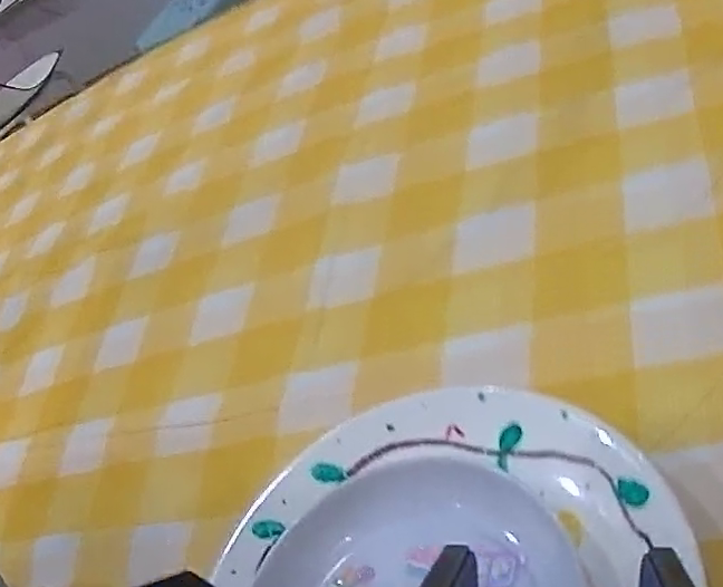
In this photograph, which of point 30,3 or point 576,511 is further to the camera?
point 30,3

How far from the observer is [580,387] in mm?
238

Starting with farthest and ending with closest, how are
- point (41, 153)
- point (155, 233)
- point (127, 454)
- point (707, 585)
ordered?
point (41, 153)
point (155, 233)
point (127, 454)
point (707, 585)

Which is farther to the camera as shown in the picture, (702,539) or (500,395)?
(500,395)

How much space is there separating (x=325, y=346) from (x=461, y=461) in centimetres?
10.6

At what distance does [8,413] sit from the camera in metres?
0.406

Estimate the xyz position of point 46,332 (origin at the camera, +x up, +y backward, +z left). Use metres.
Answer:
(-0.017, -0.434, 0.174)

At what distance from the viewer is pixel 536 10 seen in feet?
1.269

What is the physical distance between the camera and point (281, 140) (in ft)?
1.392

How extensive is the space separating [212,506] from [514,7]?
0.903 feet

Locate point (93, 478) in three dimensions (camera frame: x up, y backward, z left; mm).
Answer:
(-73, -333, 115)

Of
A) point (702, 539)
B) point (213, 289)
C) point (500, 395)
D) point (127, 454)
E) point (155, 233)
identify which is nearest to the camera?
point (702, 539)

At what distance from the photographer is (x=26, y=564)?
0.325m

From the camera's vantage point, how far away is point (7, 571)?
0.330 metres

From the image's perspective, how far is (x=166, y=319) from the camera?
37.5 centimetres

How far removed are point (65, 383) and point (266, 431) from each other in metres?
0.147

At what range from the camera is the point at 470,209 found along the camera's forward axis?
31.4cm

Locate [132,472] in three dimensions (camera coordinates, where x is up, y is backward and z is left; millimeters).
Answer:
(-68, -322, 94)

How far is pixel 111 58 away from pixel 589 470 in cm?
201.9

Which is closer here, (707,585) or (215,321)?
(707,585)

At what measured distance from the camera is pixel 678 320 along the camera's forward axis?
23.5 centimetres

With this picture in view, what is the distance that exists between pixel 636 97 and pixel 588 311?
0.347 ft

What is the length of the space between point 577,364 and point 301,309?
0.122 m
